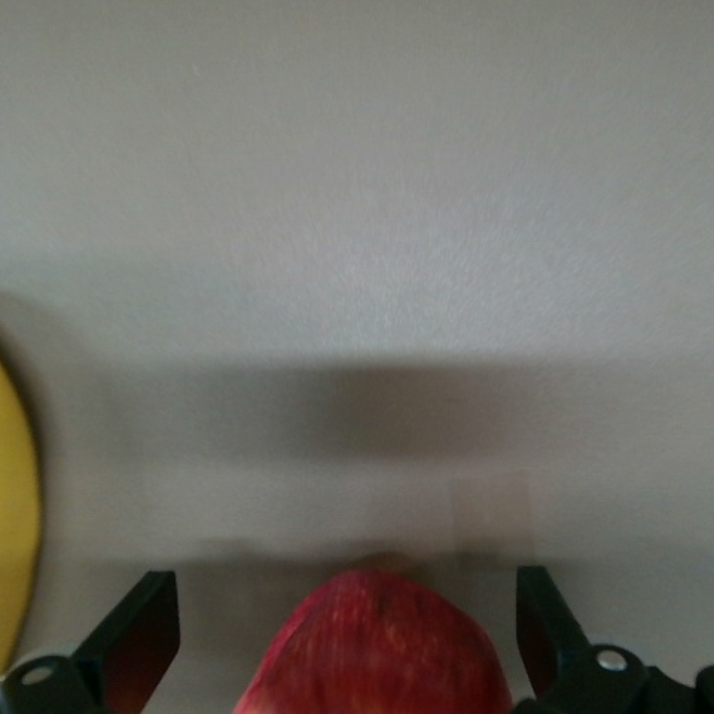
- Find the distance between the red apple and the camera.
- That's 135 millimetres.
- How do I reposition the tool tip sideways and up or down so it's aimed at the red apple?
- Roughly 7 millimetres right and 1 millimetre down.
